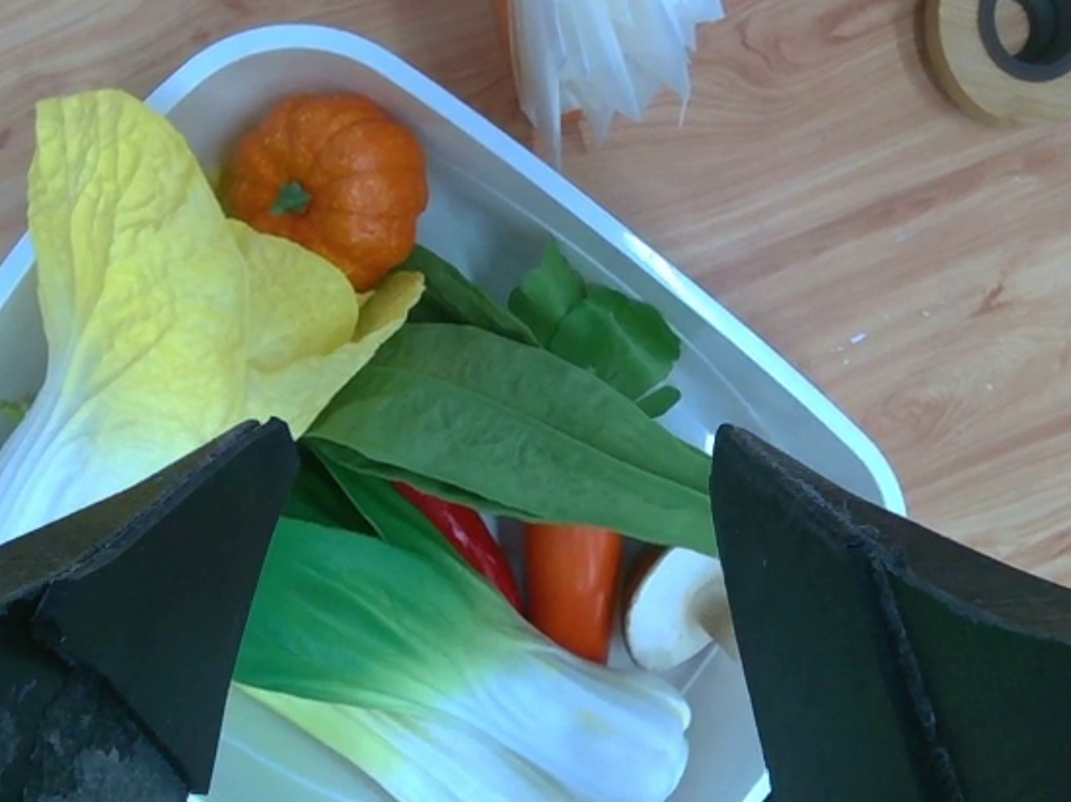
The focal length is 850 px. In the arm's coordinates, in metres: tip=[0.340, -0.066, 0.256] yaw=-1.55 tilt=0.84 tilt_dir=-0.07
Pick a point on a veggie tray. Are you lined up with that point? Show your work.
Veggie tray: at (308, 257)
Where the gripper would land if it went straight down: (444, 360)
Gap right in the picture ~ -0.046 m
Gap up in the picture ~ 0.037 m
Picture right, in the arm's axes = (cos(yaw), sin(yaw)) = (cos(-1.55), sin(-1.55)) = (0.021, -1.000)
Picture up, in the arm's axes = (-sin(yaw), cos(yaw)) = (1.000, 0.021)
Move = gap right * picture right + gap up * picture up = -0.046 * (0.021, -1.000) + 0.037 * (1.000, 0.021) = (0.036, 0.047) m
Target = tip + move = (0.340, -0.066) + (0.036, 0.047) = (0.376, -0.019) m
Distance to move = sqrt(0.036**2 + 0.047**2) = 0.059 m
Lined up (within 0.02 m)? 0.059 >= 0.02, so no
